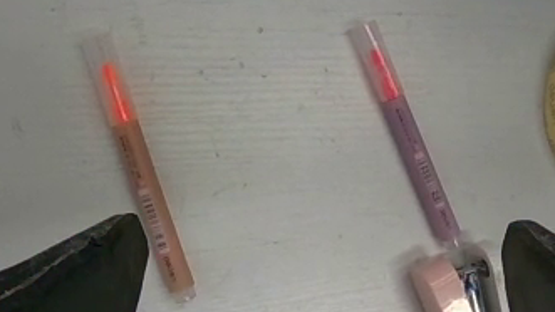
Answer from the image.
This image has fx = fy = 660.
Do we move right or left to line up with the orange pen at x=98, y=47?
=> Left, judging by the image.
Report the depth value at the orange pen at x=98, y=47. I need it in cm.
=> Somewhere near 28.1 centimeters.
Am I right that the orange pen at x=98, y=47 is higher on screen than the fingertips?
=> Yes.
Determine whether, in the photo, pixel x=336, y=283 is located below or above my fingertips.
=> In the photo, pixel x=336, y=283 is below the fingertips.
